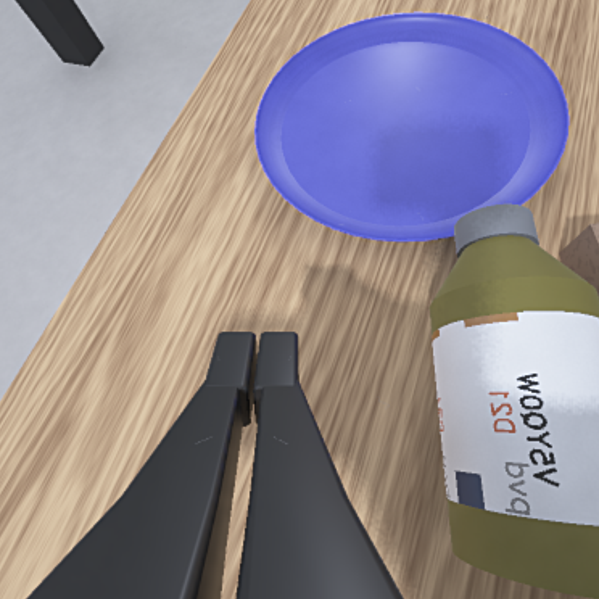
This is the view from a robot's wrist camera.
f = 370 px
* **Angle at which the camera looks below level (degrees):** 69
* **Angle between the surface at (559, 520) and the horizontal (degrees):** 13
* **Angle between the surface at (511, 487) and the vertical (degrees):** 56
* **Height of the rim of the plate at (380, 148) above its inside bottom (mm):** 10
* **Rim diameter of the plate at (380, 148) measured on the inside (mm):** 168
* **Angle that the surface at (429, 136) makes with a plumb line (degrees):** 90
